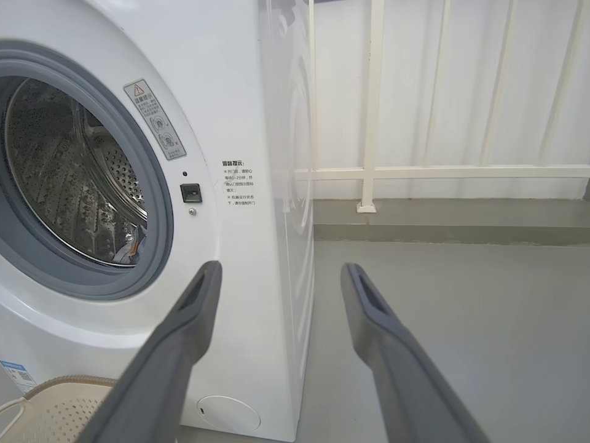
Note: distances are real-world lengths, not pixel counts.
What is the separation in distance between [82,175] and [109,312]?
30.6cm

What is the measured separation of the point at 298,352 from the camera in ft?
1.671

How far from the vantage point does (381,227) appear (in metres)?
1.068

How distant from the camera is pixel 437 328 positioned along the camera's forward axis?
73.8cm

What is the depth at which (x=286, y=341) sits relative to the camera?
0.388m

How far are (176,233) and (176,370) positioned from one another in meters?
0.308

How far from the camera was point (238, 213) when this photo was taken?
1.002 feet

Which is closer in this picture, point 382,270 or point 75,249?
point 75,249

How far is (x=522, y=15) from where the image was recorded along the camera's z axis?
2.931ft

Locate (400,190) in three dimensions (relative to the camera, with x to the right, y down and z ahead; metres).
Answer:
(0.422, -0.124, 1.248)

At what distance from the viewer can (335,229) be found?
42.64 inches

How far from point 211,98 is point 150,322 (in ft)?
1.085

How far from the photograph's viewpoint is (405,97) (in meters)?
1.030

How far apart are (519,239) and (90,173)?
4.101ft

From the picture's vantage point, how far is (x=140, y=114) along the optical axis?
0.949ft

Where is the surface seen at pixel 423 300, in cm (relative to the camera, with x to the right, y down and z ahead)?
(34.1, 21.1, 82.8)

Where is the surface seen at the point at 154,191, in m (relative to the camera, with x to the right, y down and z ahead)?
(-0.155, -0.033, 0.324)

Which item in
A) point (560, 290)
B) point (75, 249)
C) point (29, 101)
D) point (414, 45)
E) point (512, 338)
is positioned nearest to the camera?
point (29, 101)

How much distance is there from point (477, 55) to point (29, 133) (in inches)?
46.09

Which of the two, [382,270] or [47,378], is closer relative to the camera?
[47,378]

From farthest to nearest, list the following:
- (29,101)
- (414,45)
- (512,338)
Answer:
(414,45)
(512,338)
(29,101)

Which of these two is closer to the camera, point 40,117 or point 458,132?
point 40,117

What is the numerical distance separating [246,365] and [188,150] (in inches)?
11.52
